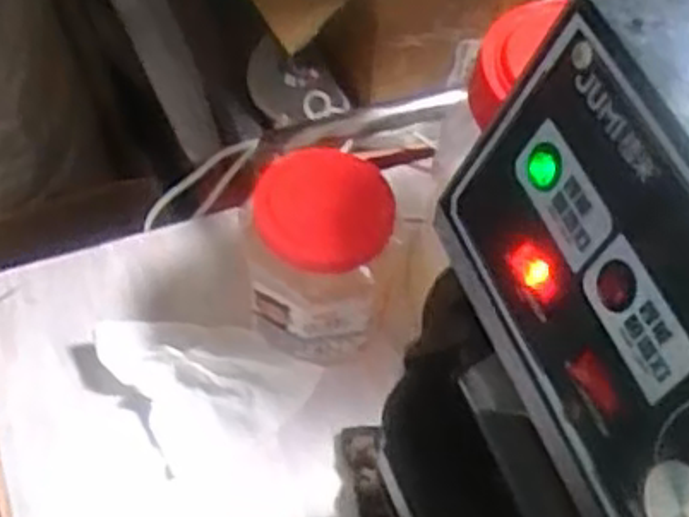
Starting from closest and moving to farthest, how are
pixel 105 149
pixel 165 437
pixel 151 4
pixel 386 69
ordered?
1. pixel 165 437
2. pixel 386 69
3. pixel 151 4
4. pixel 105 149

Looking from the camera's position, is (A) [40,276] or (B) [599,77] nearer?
(B) [599,77]

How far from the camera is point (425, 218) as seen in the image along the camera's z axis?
0.761 meters

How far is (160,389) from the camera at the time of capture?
2.189 ft

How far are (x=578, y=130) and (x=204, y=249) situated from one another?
43.6 cm

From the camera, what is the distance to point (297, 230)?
0.619 meters

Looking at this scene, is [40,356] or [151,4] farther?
[151,4]

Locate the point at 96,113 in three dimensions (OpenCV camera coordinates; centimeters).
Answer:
(-30.6, -17.9, 124.0)

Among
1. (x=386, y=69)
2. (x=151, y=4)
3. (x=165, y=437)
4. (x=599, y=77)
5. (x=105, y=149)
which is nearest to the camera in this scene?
(x=599, y=77)

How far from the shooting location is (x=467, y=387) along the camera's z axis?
44.6 cm

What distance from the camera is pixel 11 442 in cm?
64.8

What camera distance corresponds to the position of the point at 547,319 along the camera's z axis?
1.138 feet

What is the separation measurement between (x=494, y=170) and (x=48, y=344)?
0.409 m

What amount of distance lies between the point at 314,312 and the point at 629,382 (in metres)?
0.339

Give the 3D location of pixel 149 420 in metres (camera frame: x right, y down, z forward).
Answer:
(-0.127, 0.106, 0.659)

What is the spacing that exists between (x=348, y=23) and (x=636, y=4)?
1.528 ft

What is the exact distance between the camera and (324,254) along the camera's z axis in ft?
2.025

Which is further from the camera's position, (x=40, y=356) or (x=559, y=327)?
(x=40, y=356)

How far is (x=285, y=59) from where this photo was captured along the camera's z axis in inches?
30.29

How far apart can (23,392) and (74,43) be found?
26.31 inches

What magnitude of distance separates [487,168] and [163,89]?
85.1cm

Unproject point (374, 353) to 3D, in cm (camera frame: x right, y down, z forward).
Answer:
(2.0, 6.5, 69.0)

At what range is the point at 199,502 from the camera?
0.633 m
